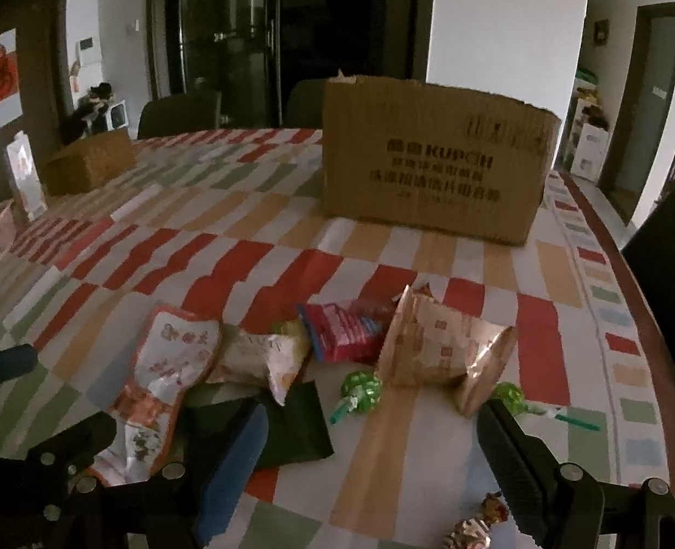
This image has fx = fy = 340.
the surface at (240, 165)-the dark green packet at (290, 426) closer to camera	The dark green packet at (290, 426).
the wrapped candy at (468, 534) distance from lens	0.118 m.
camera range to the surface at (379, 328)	0.222 m.
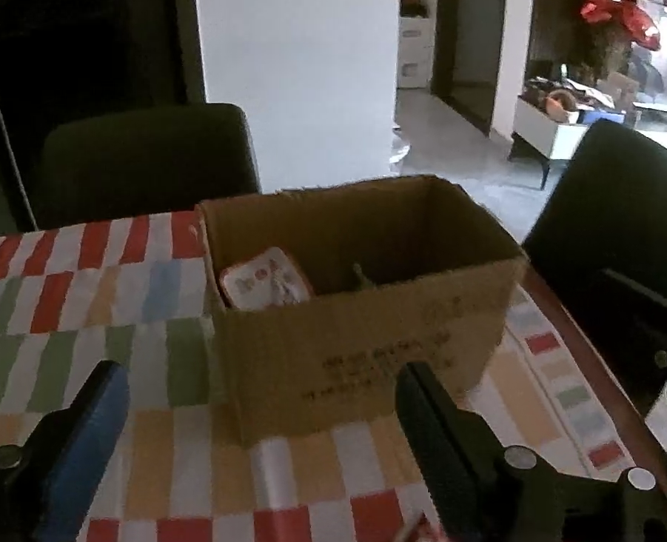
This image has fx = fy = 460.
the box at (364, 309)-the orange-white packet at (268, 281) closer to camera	The box.
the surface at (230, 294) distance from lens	0.406 m.
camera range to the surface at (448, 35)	3.145 m.
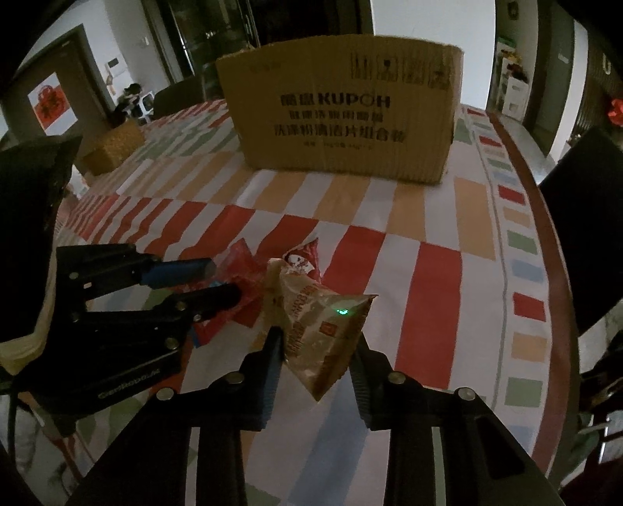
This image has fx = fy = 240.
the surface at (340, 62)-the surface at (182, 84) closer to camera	The surface at (340, 62).
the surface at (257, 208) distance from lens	0.244 m.
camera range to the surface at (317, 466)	0.116 m.
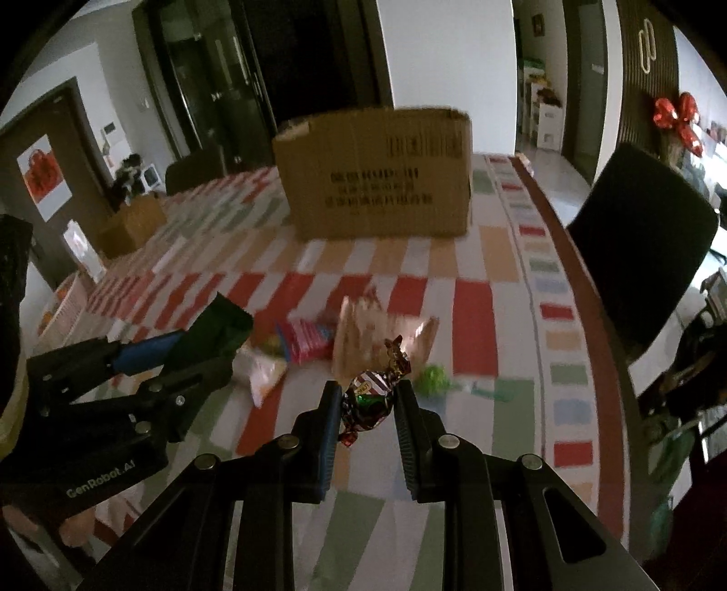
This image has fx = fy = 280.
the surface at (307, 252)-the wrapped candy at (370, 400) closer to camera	The wrapped candy at (370, 400).
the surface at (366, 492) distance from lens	0.178 m.
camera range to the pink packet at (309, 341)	0.244 m.
